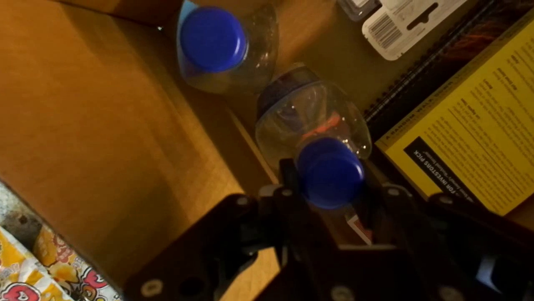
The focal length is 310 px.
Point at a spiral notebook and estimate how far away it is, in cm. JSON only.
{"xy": [494, 15], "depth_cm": 29.4}
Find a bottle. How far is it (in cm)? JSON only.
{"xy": [227, 45], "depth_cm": 14.0}
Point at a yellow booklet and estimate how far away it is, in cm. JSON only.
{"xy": [459, 146], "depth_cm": 29.7}
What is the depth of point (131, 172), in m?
0.11
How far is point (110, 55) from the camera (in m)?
0.17
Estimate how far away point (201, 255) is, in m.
0.09
